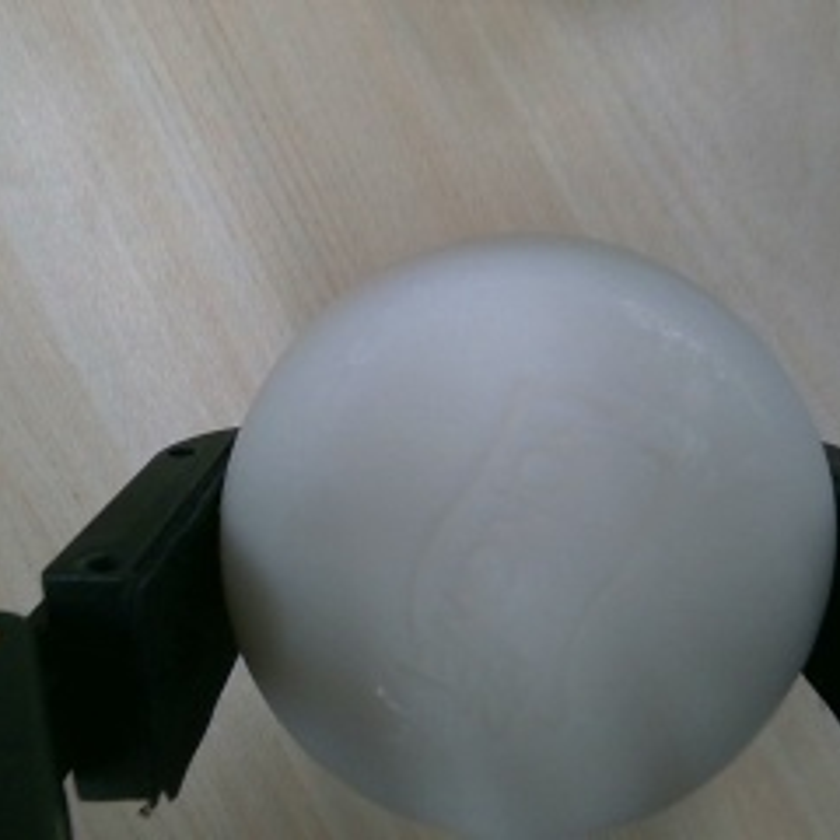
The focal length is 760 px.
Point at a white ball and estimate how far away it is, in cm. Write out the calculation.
Location: (530, 484)
Opposite edges: (225, 537), (831, 537)
Size in the image = 831 - 225 = 606 px
True size ≈ 6.0 cm
Depth = focal length * true size / size in the image = 760 * 6.0 / 606 = 7.5 cm
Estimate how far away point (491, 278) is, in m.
0.070
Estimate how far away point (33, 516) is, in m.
0.143
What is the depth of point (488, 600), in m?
0.070
